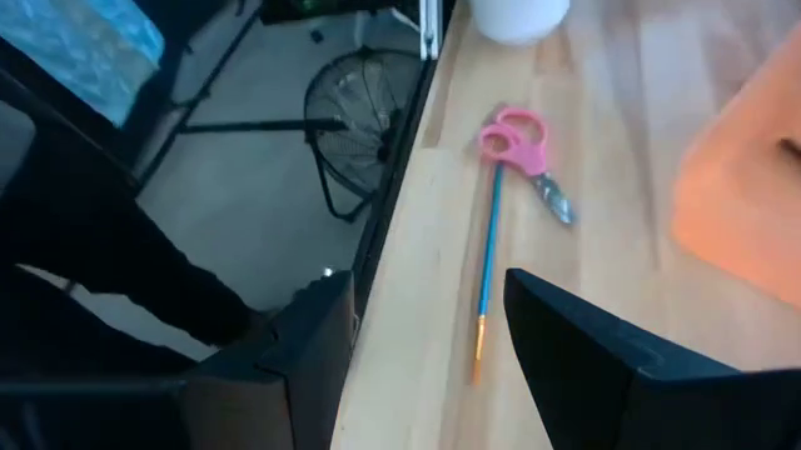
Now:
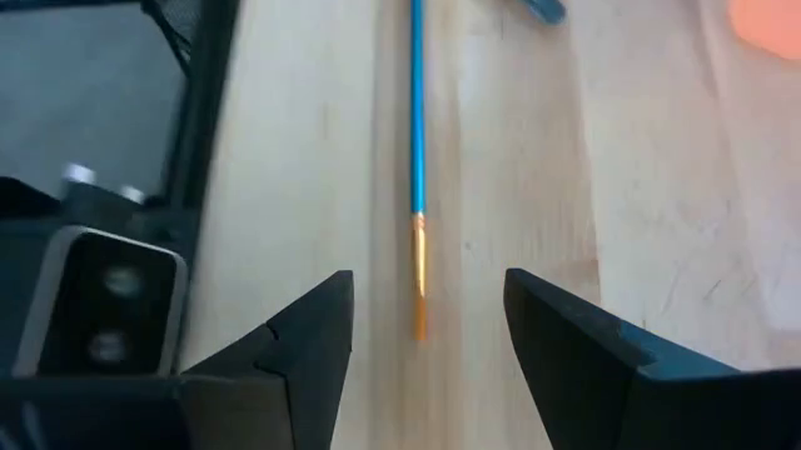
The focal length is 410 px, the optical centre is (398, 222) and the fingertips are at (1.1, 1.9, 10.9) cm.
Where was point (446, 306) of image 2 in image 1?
[491, 364]
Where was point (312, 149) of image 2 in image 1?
[428, 274]
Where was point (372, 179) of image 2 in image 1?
[459, 293]
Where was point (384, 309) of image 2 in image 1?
[456, 368]
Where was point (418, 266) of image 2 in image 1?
[478, 343]
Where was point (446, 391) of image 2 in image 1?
[484, 415]
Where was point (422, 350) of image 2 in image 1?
[474, 392]
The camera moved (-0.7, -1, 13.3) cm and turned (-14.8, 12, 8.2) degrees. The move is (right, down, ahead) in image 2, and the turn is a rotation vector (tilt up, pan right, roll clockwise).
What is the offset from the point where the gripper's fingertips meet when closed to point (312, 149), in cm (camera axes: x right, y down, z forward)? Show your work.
Same point in image 1: (428, 274)
Lens distortion: small
Corrected for the turn = (428, 274) rotated by (14.8, -12, -8.2) degrees = (341, 169)
Parallax in x = 341 - 312 = 29 px
Pixels from centre = 341 - 398 = -57 px
Depth = (focal length * move right - pixels from centre * move ahead) / parallax = (410 * (-0.7) - (-57) * 13.3) / 29 = (-287 - (-758.1)) / 29 = 471.1 / 29 = 16.2 cm
Right of the camera = (x - centre x) * depth / focal length = (312 - 398) * 16.2 / 410 = -3.4 cm
Down from the camera = (y - centre y) * depth / focal length = (149 - 222) * 16.2 / 410 = -2.9 cm
From the fingertips = (right, down, depth) - fingertips = (-3.4, -2.9, 16.2) - (1.1, 1.9, 10.9) = (-4.5, -4.8, 5.3) cm
Would the fingertips close on that exact spot? no
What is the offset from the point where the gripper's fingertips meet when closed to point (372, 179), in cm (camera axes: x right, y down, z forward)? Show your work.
Same point in image 1: (459, 293)
Lens distortion: small
Corrected for the turn = (459, 293) rotated by (14.8, -12, -8.2) degrees = (374, 183)
Parallax in y = 183 - 179 = 4 px, too small to triangulate
Depth by eye ≈ 14.7 cm
Right of the camera = (x - centre x) * depth / focal length = (372 - 398) * 14.7 / 410 = -0.9 cm
Down from the camera = (y - centre y) * depth / focal length = (179 - 222) * 14.7 / 410 = -1.5 cm
From the fingertips = (right, down, depth) - fingertips = (-0.9, -1.5, 14.7) - (1.1, 1.9, 10.9) = (-2.0, -3.4, 3.8) cm
Would the fingertips close on that exact spot? no
